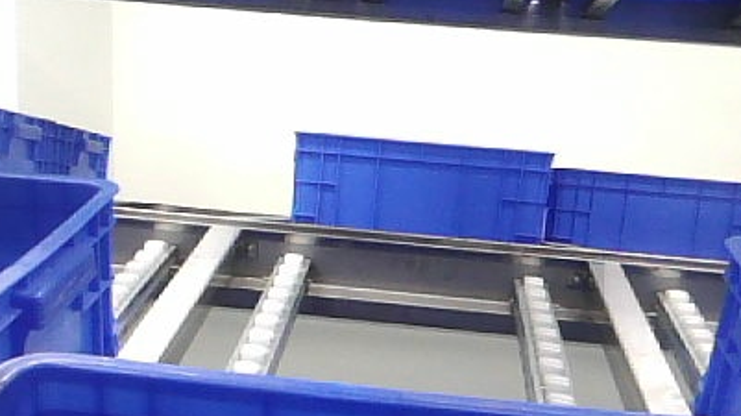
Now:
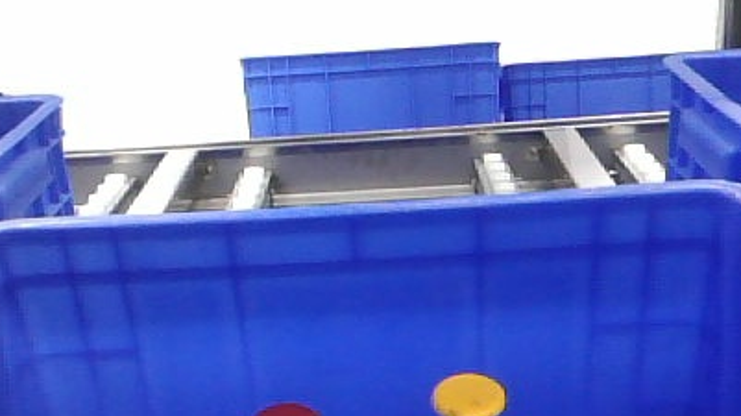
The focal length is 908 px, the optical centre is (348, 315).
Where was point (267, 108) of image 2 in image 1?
[314, 183]
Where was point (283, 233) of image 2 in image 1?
[323, 411]
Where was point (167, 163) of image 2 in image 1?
[209, 240]
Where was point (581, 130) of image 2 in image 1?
[626, 267]
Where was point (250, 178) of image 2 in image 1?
[289, 266]
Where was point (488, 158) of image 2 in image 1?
[529, 281]
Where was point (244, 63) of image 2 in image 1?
[299, 136]
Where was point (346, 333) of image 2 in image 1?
out of view
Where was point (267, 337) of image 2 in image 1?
out of view
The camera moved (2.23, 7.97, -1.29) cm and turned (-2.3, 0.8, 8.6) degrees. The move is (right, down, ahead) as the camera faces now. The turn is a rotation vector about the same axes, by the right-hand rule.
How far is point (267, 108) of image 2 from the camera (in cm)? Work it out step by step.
In image 1: (314, 183)
Lens distortion: small
Without the rotation = (314, 183) rotated by (2.3, -0.8, -8.6) degrees = (279, 153)
Shift in y = 153 - 108 = 45 px
Pixels from centre = 153 - 315 = -162 px
Depth = (focal length * move down - pixels from centre * move ahead) / shift = (908 * 7.97 - (-162) * (-1.29)) / 45 = (7236.76 - 208.98) / 45 = 7027.78 / 45 = 156.2 cm
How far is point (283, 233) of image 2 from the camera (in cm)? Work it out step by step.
In image 1: (323, 411)
Lens distortion: small
Without the rotation = (323, 411) rotated by (2.3, -0.8, -8.6) degrees = (322, 378)
Shift in y = 378 - 233 = 145 px
Pixels from centre = 378 - 315 = 63 px
Depth = (focal length * move down - pixels from centre * move ahead) / shift = (908 * 7.97 - 63 * (-1.29)) / 145 = (7236.76 - (-81.27)) / 145 = 7318.03 / 145 = 50.5 cm
